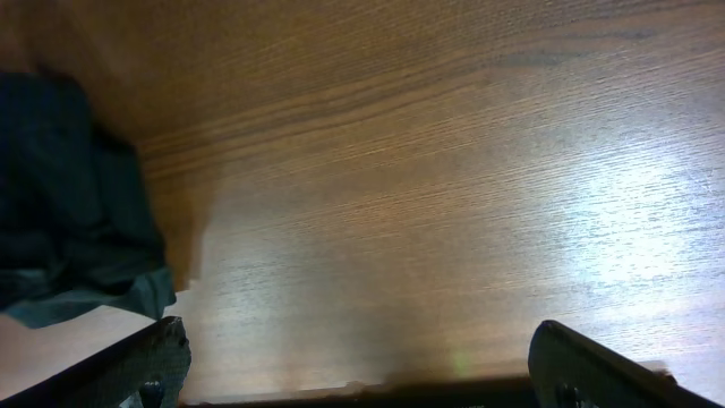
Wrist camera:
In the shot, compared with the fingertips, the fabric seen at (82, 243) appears higher.
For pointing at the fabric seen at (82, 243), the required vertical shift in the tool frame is down.
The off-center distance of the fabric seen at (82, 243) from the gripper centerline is 24.2 centimetres left.
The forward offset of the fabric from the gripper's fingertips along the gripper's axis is 20.0 centimetres.
